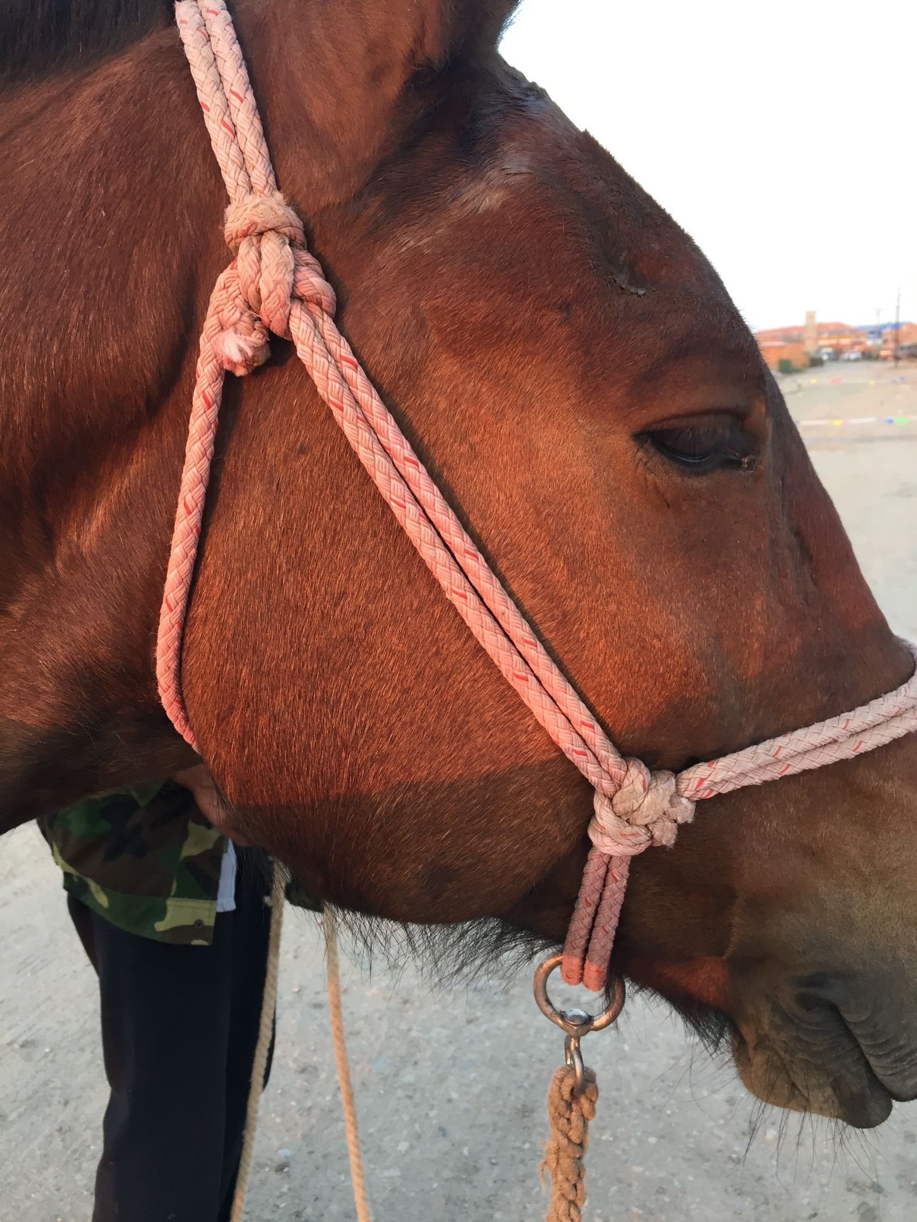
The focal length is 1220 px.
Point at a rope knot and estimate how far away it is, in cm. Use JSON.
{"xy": [265, 256], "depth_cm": 49.2}
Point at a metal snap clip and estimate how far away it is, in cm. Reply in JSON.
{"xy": [575, 1017], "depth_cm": 57.0}
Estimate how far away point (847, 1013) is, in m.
0.562
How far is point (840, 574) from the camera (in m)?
0.565
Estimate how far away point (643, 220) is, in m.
0.538
